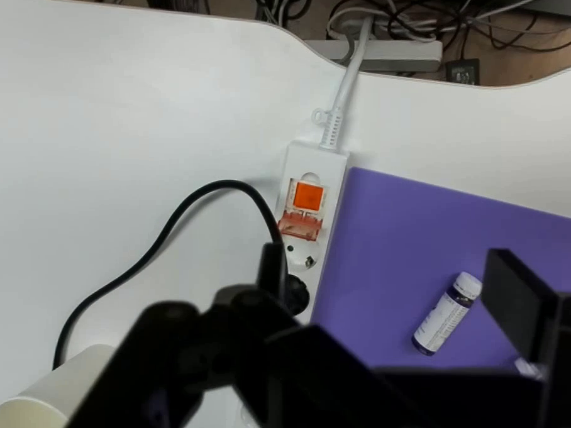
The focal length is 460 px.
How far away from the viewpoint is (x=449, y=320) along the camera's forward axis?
39.0cm

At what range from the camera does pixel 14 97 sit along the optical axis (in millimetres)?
436

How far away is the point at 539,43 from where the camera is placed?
39.59 inches

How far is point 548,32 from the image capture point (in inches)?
39.28

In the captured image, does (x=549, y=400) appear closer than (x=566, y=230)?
Yes

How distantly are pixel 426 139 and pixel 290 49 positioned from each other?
0.443 feet

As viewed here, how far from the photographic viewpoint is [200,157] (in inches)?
16.44

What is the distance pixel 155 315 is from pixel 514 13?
44.68 inches

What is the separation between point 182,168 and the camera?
42.3cm

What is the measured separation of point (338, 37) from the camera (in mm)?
1071

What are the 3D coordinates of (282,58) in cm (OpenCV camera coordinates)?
(-0.2, -12.9, 38.3)

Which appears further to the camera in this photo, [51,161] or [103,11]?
[51,161]

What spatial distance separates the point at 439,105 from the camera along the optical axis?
371mm

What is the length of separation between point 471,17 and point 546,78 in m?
0.743

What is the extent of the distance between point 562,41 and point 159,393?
1185mm

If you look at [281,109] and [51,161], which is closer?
[281,109]

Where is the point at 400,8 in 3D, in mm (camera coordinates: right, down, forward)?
(254, -452, 1007)

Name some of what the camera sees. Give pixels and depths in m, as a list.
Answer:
- purple mat (401,225): 0.401 m
